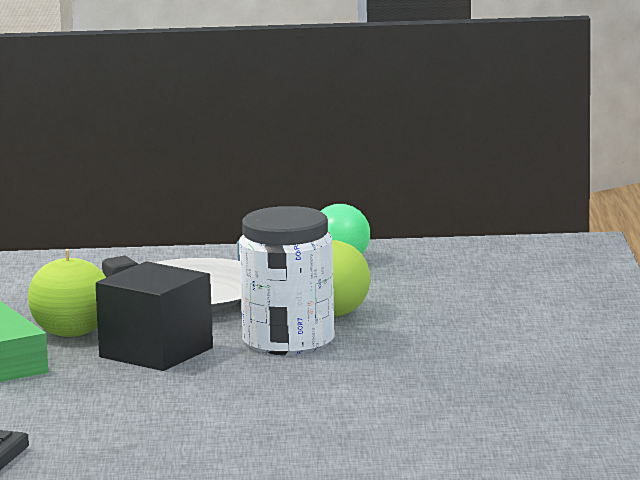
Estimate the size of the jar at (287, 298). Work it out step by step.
True size: about 13.3 cm
Edge pixels: (284, 206), (289, 354)
Apparent size = sqrt((289 - 284)^2 + (354 - 206)^2) = 148 px
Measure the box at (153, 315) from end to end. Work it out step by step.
True size: about 10.0 cm
Edge pixels: (97, 318), (211, 313)
Apparent size = sqrt((211 - 97)^2 + (318 - 313)^2) = 114 px
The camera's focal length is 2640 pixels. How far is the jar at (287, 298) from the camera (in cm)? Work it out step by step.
Depth = focal length * true size / apparent size = 2640 * 13.3 / 148 = 237.2 cm
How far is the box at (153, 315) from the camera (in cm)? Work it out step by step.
Depth = focal length * true size / apparent size = 2640 * 10.0 / 114 = 231.6 cm
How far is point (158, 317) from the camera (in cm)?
227.1
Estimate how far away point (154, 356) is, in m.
2.285
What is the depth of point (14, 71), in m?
2.938
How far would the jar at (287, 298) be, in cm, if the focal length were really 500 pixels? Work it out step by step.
Depth = focal length * true size / apparent size = 500 * 13.3 / 148 = 44.9 cm
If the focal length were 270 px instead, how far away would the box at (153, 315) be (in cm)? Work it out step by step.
Depth = focal length * true size / apparent size = 270 * 10.0 / 114 = 23.7 cm
